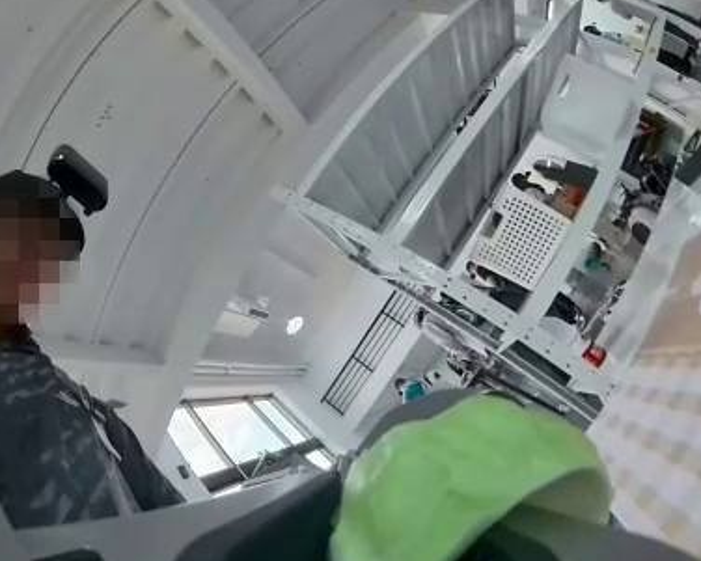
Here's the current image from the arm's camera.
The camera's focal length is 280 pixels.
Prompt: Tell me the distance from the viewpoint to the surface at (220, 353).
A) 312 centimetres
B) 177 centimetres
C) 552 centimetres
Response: C

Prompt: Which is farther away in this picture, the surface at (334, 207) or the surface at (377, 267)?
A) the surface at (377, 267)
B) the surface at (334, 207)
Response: A

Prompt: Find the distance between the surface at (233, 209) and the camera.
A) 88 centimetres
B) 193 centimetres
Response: B

